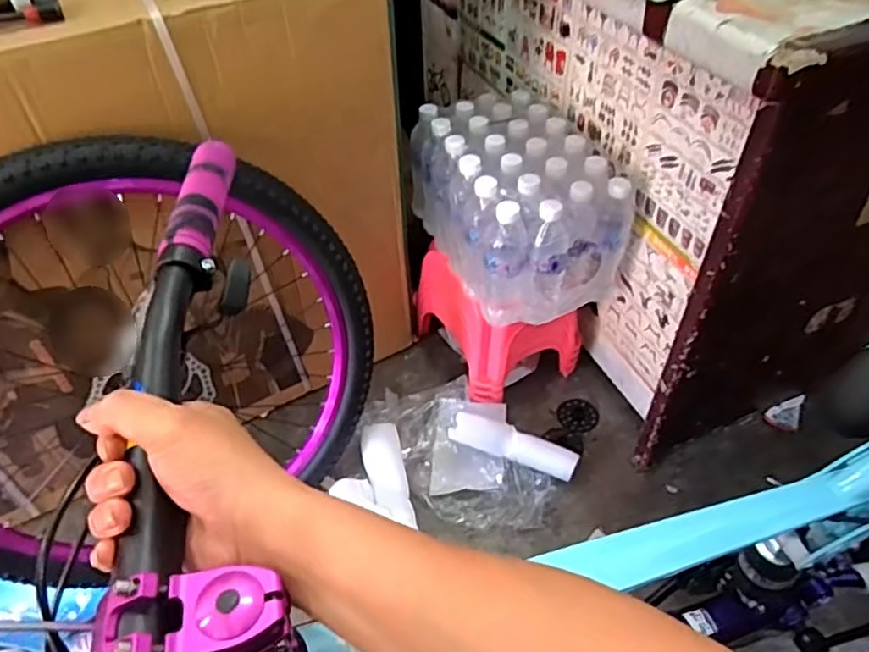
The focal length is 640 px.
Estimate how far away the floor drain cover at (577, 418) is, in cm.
121.4
